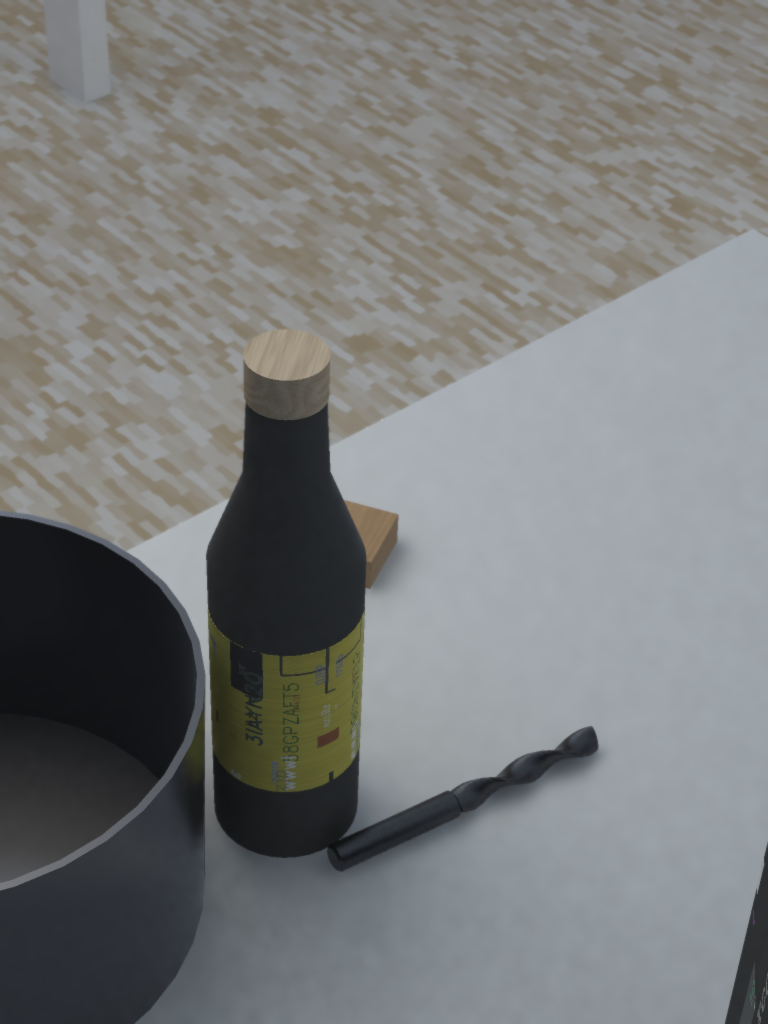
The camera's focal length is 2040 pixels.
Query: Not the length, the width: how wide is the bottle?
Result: Approximately 5.8 centimeters
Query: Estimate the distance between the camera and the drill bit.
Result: Approximately 84.0 centimeters
